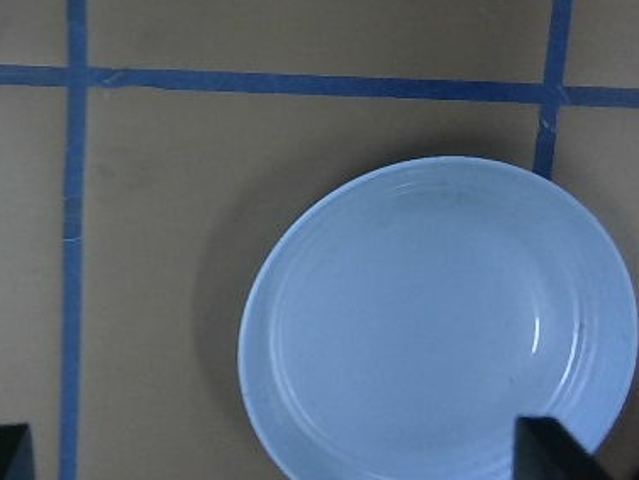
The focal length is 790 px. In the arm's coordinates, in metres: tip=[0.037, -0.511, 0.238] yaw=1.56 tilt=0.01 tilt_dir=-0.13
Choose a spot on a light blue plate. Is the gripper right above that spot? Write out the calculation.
Light blue plate: at (446, 299)
Where the gripper would land: (235, 208)
Gap right in the picture ≈ 0.111 m
Gap up in the picture ≈ -0.051 m
Picture right, in the arm's axes = (cos(yaw), sin(yaw)) = (cos(1.56), sin(1.56)) = (0.011, 1.000)
Picture up, in the arm's axes = (-sin(yaw), cos(yaw)) = (-1.000, 0.011)
Move = gap right × picture right + gap up × picture up = 0.111 × (0.011, 1.000) + (-0.051) × (-1.000, 0.011) = (0.052, 0.110) m
New position = tip + move = (0.037, -0.511) + (0.052, 0.110) = (0.089, -0.401) m
Distance to move = √(0.052² + 0.110²) = 0.122 m
Lined up (within 0.02 m)? 0.122 ≥ 0.02, so no
